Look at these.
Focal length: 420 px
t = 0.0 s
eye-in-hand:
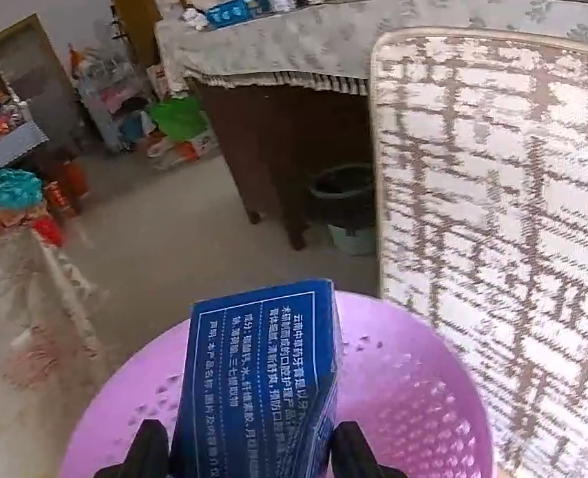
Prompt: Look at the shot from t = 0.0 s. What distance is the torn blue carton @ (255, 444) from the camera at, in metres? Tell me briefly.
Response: 0.096 m from the camera.

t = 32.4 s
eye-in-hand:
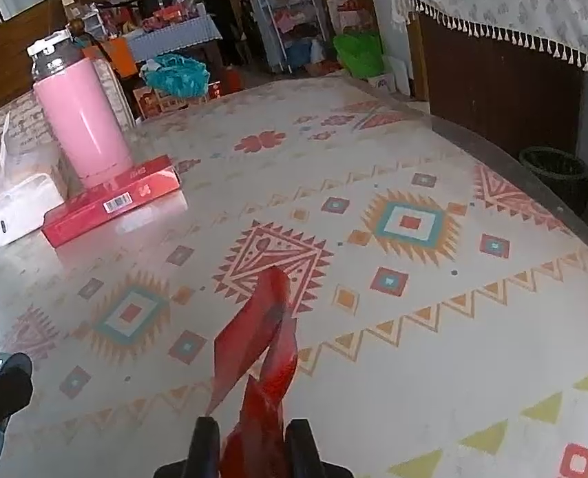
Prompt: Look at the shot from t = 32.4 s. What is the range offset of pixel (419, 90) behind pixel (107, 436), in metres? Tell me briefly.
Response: 2.486 m.

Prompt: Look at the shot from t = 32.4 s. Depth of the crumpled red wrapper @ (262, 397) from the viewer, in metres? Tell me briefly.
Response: Looks like 0.108 m.

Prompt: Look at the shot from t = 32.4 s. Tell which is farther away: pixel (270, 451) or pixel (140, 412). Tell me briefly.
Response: Pixel (140, 412) is farther.

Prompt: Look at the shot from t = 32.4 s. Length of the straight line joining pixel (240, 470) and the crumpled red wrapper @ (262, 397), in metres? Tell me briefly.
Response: Approximately 0.021 m.

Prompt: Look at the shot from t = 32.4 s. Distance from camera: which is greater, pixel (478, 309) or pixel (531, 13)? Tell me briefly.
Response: It's pixel (531, 13).

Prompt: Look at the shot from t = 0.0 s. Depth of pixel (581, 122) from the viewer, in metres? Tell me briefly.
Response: It's roughly 0.245 m from the lens.

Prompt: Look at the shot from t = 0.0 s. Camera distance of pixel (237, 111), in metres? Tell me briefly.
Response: It's about 1.436 m away.

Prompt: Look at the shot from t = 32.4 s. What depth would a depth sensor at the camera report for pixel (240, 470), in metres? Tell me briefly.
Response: Somewhere near 0.094 m.

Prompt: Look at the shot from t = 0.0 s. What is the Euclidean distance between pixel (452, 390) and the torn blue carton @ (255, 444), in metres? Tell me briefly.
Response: Roughly 0.136 m.

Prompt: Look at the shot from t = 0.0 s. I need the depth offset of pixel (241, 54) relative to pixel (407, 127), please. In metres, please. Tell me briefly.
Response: Just about 0.773 m.

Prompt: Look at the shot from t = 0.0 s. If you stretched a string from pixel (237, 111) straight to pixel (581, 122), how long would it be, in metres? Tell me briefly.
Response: Looks like 1.305 m.

